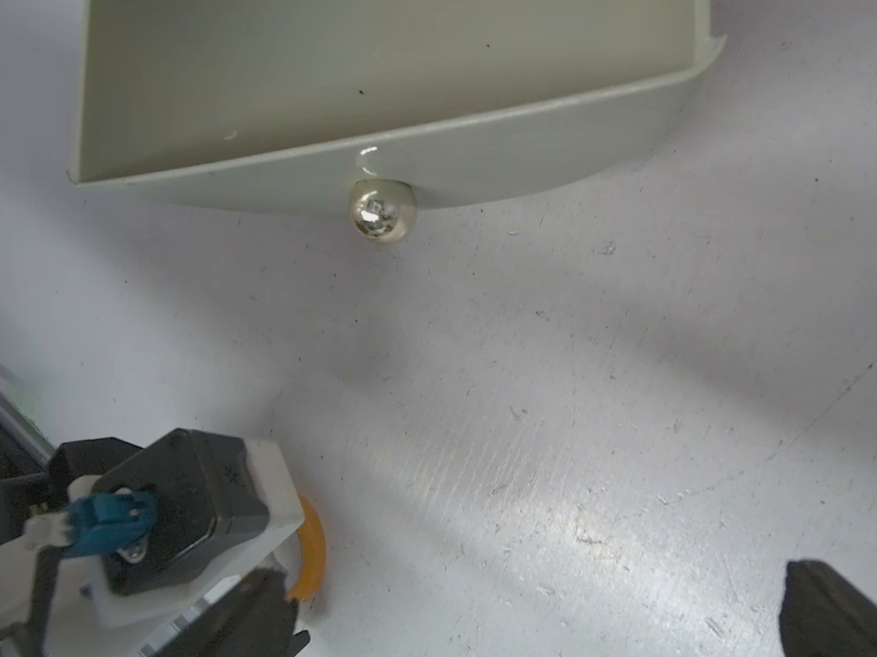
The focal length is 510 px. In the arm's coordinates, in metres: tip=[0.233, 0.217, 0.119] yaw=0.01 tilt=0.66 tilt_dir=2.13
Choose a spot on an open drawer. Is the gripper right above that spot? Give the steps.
Open drawer: pixel (288, 55)
Spot straight below the gripper: (614, 457)
Error right in the image ≈ -0.144 m
Error up in the image ≈ 0.164 m
Image right, in the arm's axes = (cos(yaw), sin(yaw)) = (cos(0.01), sin(0.01)) = (1.000, 0.010)
Image up, in the arm's axes = (-sin(yaw), cos(yaw)) = (-0.010, 1.000)
Move = error right × image right + error up × image up = -0.144 × (1.000, 0.010) + 0.164 × (-0.010, 1.000) = (-0.146, 0.163) m
New position = tip + move = (0.233, 0.217) + (-0.146, 0.163) = (0.087, 0.380) m
Distance to move = √((-0.146)² + 0.163²) = 0.219 m
Lined up (within 0.02 m)? 0.219 ≥ 0.02, so no
